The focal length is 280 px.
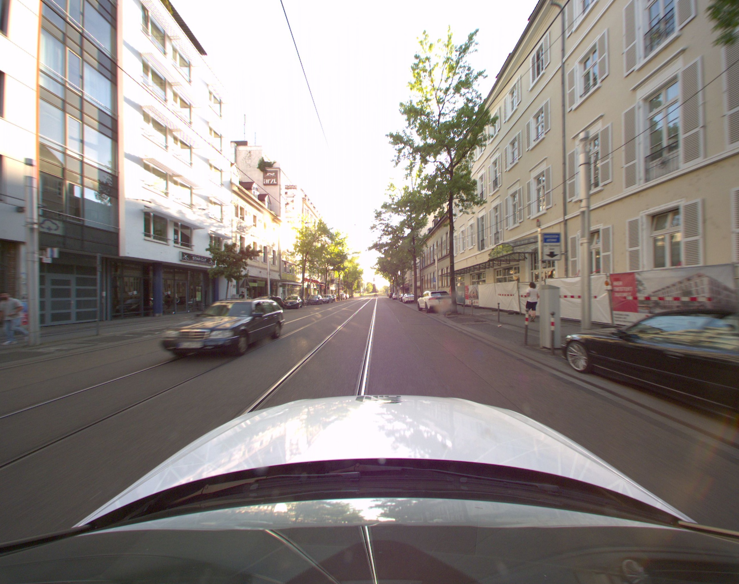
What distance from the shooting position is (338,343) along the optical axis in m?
8.43

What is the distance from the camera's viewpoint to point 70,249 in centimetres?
1283

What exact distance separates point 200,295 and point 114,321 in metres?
10.6

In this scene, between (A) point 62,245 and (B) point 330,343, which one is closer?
(B) point 330,343

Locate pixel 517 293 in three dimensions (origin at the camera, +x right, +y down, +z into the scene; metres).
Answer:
(8.36, 0.18, 16.12)

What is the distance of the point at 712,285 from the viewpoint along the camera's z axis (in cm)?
681

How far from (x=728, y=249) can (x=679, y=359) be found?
6630 millimetres

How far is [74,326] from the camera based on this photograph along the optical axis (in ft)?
43.0

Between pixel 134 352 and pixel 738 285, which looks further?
pixel 134 352

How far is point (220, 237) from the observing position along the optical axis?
2410 centimetres

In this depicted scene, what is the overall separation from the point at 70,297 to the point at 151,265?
4.21 meters

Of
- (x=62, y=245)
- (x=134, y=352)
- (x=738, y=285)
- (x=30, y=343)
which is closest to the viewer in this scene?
(x=738, y=285)

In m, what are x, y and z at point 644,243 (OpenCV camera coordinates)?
(9.25, -1.57, 9.47)

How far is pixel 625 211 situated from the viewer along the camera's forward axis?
33.2 feet

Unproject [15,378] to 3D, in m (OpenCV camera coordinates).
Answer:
(-6.92, 1.68, 5.33)

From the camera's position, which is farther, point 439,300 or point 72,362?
point 439,300

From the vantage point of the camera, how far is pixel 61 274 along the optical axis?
13.5 metres

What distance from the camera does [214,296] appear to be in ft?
82.3

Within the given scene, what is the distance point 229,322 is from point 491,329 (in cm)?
935

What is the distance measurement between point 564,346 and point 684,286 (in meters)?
4.91

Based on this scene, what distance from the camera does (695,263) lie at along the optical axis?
7.92 meters

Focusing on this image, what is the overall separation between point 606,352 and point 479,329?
6864 mm

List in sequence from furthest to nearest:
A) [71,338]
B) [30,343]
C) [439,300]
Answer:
[439,300] → [71,338] → [30,343]
